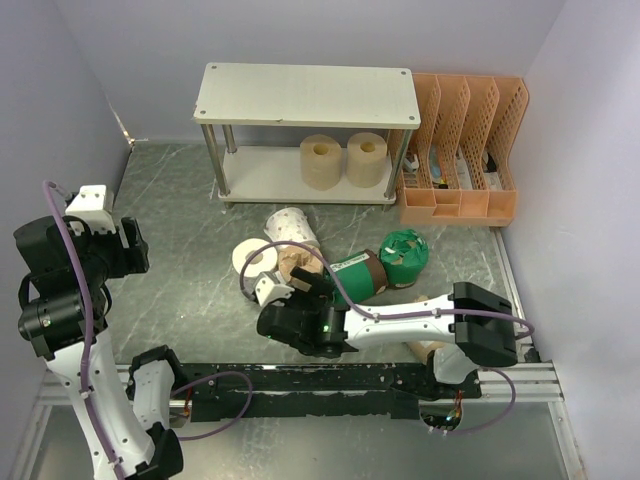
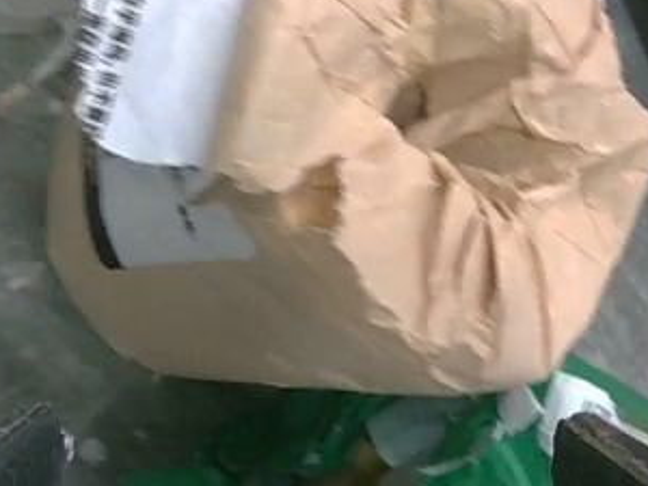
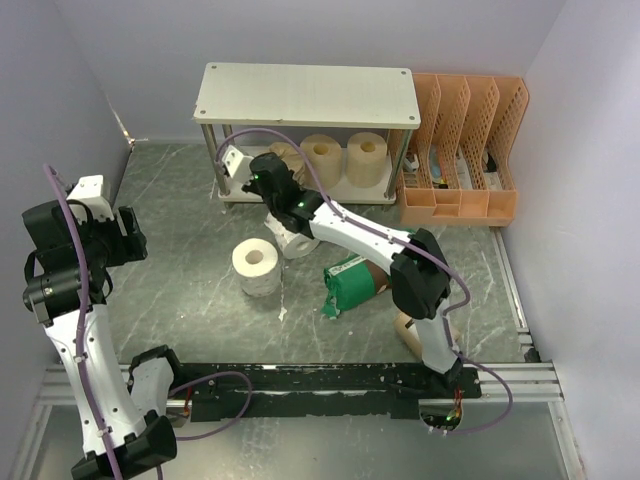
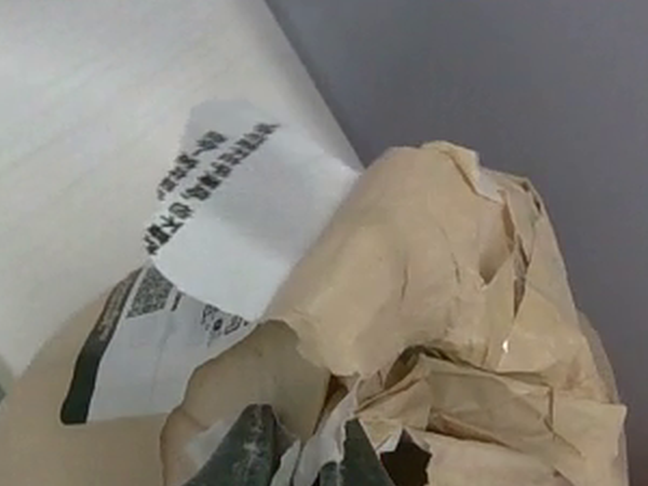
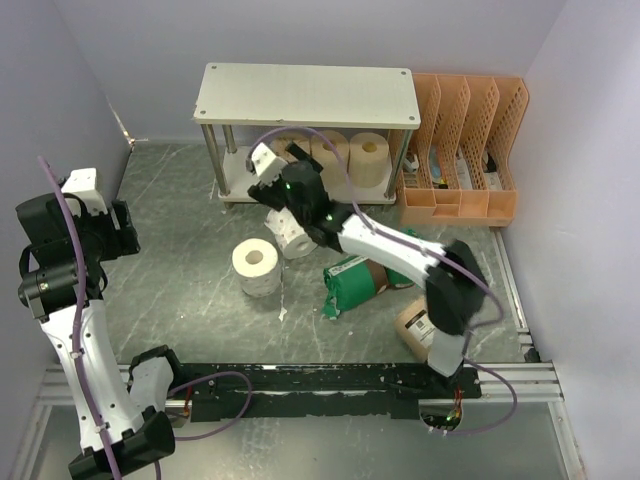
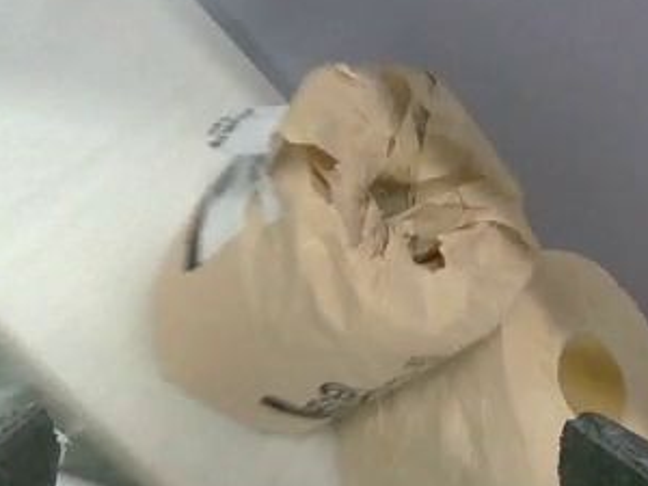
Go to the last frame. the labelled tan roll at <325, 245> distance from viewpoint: 26.4 cm.
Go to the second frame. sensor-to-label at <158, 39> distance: 13.9 cm.
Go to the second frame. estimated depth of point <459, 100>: 18.2 cm.
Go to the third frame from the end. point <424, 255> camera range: 15.3 cm.
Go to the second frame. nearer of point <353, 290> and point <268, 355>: Point <353, 290>.
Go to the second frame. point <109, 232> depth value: 19.0 cm.
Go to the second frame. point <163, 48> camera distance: 13.9 cm.
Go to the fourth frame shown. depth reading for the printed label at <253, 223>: 15.5 cm.
